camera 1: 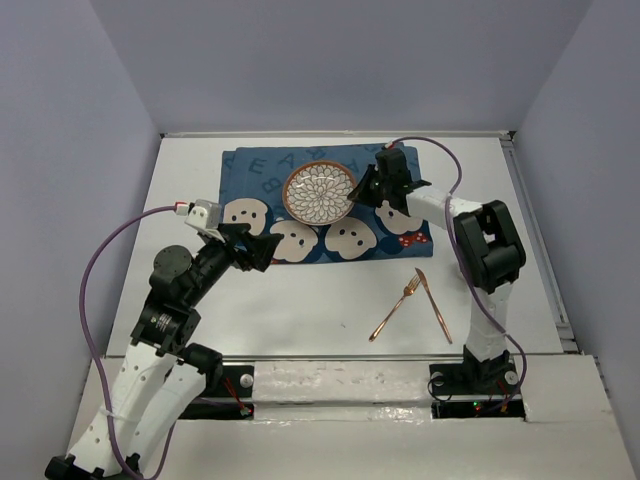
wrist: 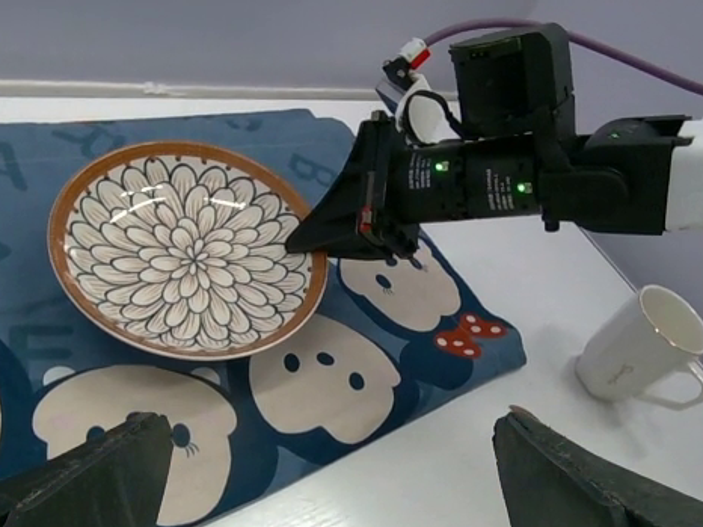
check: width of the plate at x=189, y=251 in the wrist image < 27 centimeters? yes
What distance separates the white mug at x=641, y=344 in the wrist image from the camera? 55.2 centimeters
